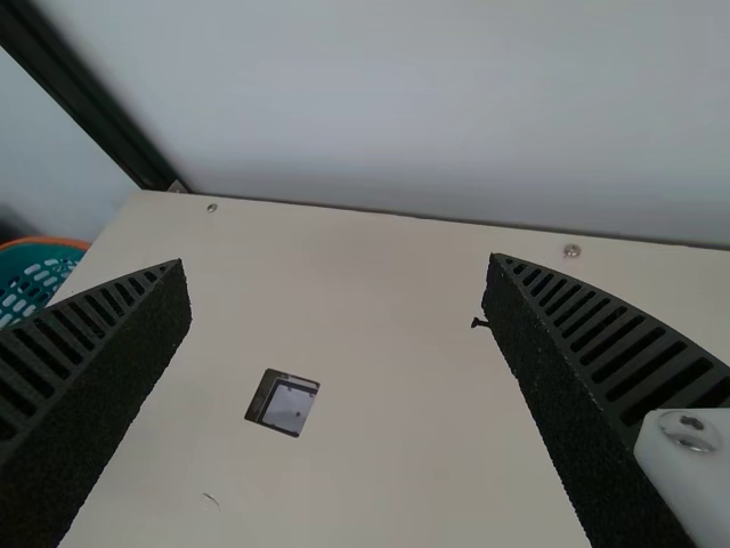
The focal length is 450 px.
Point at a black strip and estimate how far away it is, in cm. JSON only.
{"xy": [29, 37], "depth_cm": 46.8}
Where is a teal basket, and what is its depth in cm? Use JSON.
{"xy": [34, 268], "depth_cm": 79.2}
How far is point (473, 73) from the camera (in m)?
0.367
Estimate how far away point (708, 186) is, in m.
0.377
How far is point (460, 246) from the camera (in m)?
0.448
